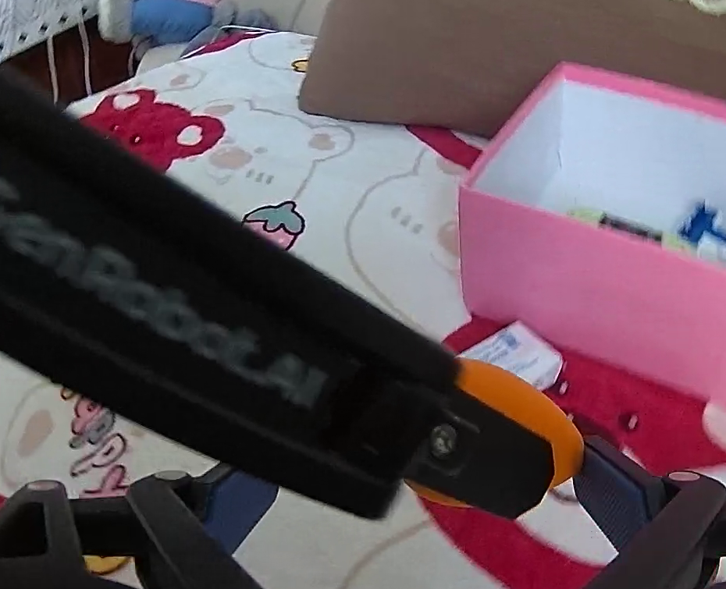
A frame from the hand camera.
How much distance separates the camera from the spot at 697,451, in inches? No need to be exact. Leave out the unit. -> 12
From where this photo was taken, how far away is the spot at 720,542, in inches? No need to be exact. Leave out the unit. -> 3
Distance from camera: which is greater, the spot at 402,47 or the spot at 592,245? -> spot at 402,47
